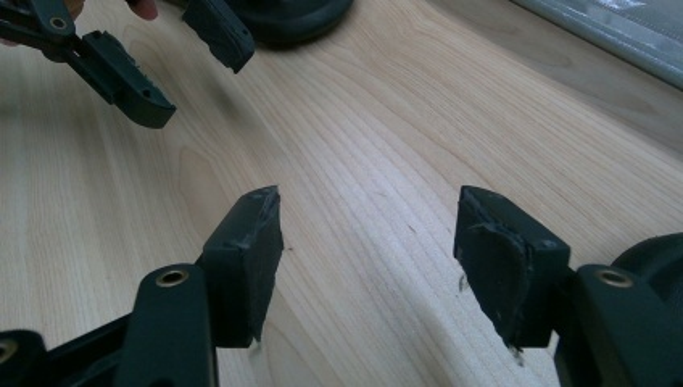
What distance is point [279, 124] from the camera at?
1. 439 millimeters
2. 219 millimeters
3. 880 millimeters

2

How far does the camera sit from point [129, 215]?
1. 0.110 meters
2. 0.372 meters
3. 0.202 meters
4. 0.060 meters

3

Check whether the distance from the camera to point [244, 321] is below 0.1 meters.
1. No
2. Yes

2

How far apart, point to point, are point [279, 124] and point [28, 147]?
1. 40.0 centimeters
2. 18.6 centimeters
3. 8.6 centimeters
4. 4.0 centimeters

2

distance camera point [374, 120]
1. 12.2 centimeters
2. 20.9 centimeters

2

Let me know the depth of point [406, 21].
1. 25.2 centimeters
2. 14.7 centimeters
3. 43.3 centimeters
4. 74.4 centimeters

1

